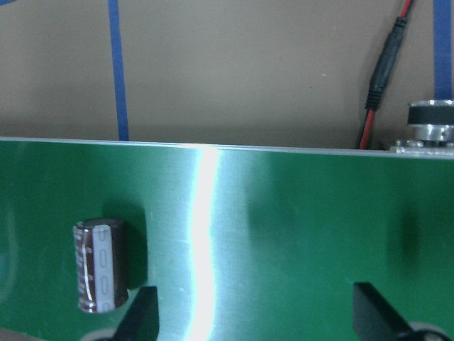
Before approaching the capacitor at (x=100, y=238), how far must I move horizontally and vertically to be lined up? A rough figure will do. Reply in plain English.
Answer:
Roughly 0.09 meters left and 0.01 meters up.
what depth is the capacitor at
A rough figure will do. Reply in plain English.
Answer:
Somewhere near 0.20 meters.
